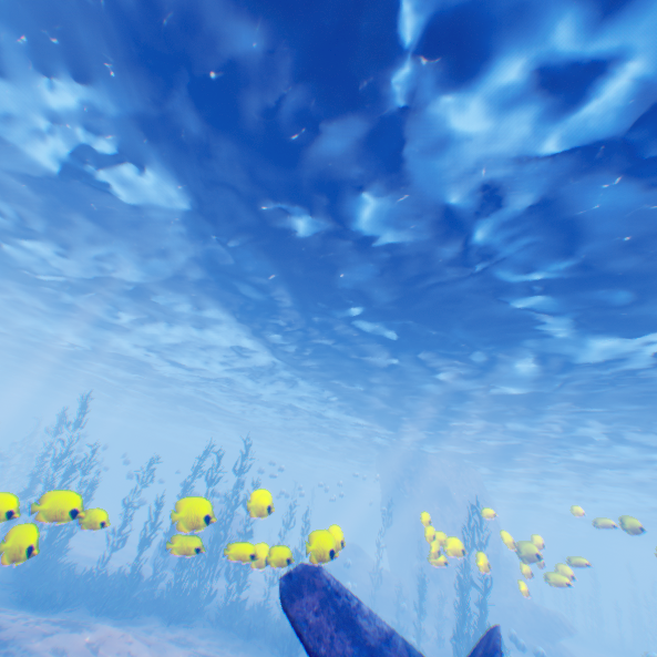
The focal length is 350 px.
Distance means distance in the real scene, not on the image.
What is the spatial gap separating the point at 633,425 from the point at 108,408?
6008cm

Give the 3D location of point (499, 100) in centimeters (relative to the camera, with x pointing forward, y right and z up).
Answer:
(680, 328, 438)

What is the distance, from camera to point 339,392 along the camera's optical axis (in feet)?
78.2

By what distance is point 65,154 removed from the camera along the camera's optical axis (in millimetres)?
10561

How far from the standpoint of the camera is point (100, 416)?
63094mm

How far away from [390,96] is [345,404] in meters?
21.4

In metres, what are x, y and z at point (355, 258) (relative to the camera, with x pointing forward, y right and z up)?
(11.70, 0.88, 2.30)

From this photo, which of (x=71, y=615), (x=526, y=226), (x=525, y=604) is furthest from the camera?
(x=525, y=604)

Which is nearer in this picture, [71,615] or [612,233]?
[612,233]

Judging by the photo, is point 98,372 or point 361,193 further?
point 98,372

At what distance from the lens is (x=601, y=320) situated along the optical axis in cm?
1165

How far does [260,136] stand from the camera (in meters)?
8.62

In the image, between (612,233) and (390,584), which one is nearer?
(612,233)

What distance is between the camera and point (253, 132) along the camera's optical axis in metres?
8.57

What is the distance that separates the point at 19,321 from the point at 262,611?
82.2ft

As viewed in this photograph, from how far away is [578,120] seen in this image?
6.78 m

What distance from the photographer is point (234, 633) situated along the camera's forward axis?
51.1 ft

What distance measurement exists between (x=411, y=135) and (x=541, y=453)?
2651 cm

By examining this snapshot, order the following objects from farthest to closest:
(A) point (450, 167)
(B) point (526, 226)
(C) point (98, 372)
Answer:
1. (C) point (98, 372)
2. (B) point (526, 226)
3. (A) point (450, 167)

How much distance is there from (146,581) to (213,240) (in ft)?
59.3

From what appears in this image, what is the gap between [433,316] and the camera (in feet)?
44.6

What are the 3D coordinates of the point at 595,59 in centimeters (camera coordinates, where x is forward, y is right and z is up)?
(595, 450, 454)

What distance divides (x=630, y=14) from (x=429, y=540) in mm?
10896
